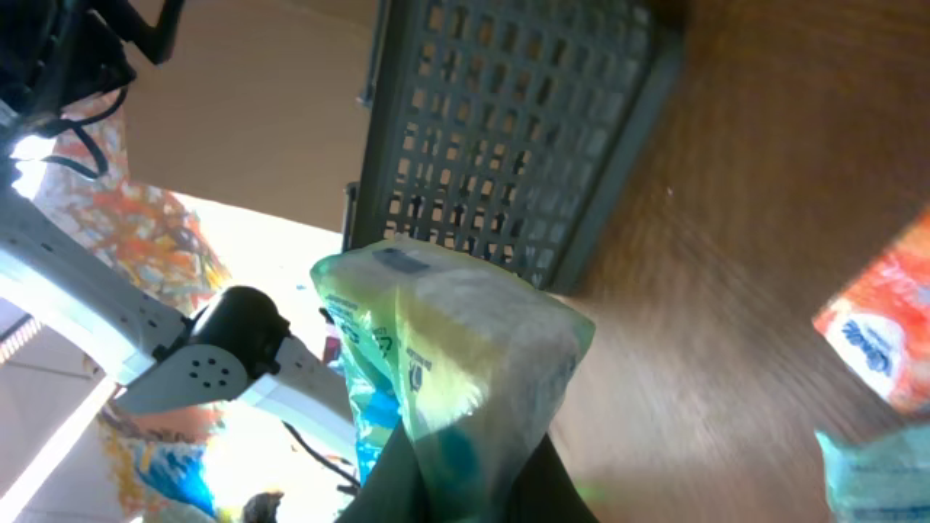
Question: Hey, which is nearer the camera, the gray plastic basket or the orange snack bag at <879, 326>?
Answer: the orange snack bag

